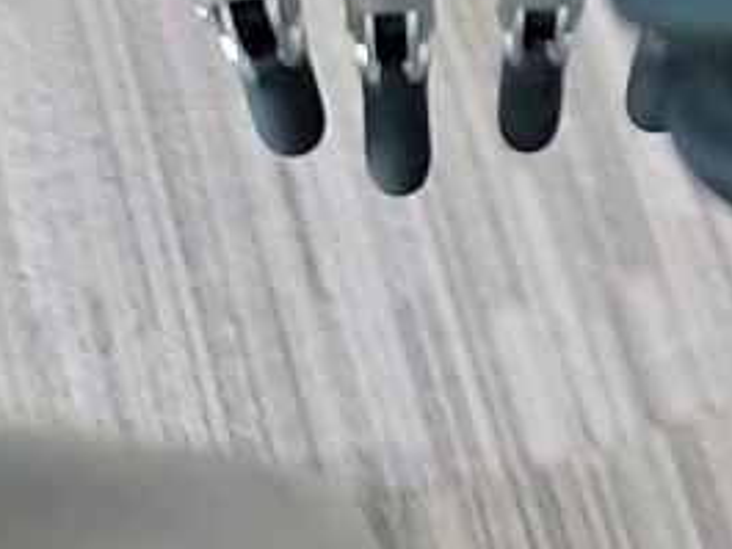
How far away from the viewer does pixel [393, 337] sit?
About 54.1 cm.
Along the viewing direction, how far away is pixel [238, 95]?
About 58.1 cm.
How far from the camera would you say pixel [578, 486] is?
About 52.4 cm.
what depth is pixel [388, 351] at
About 53.7 cm.
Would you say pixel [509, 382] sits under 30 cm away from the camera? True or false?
False.
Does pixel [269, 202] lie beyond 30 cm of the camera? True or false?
True.
